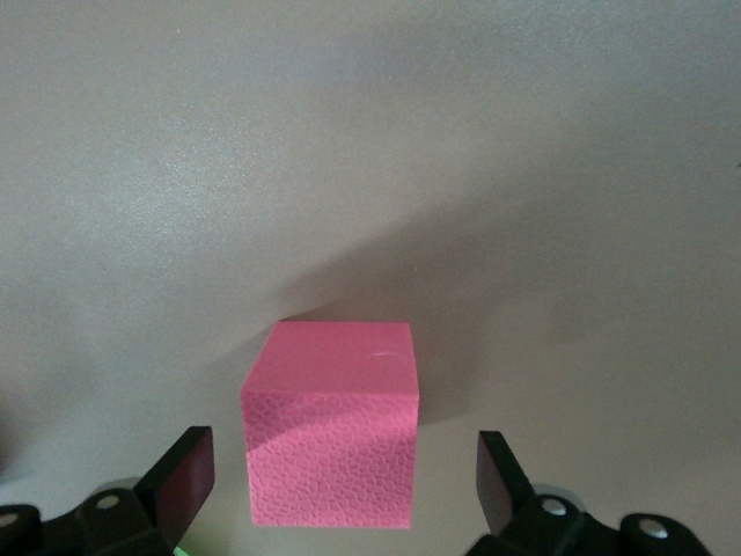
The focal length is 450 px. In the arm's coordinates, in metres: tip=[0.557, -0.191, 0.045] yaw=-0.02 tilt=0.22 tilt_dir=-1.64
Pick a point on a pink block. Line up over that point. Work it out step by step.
Pink block: pixel (330, 393)
Where the gripper would land: (345, 452)
Error right in the image ≈ -0.004 m
Error up in the image ≈ 0.029 m
Image right, in the arm's axes = (cos(yaw), sin(yaw)) = (cos(-0.02), sin(-0.02)) = (1.000, -0.020)
Image up, in the arm's axes = (-sin(yaw), cos(yaw)) = (0.020, 1.000)
Move = error right × image right + error up × image up = -0.004 × (1.000, -0.020) + 0.029 × (0.020, 1.000) = (-0.003, 0.029) m
New position = tip + move = (0.557, -0.191) + (-0.003, 0.029) = (0.554, -0.162) m
Distance to move = √((-0.003)² + 0.029²) = 0.029 m
Lined up to begin with (within 0.02 m)? 0.029 ≥ 0.02, so no
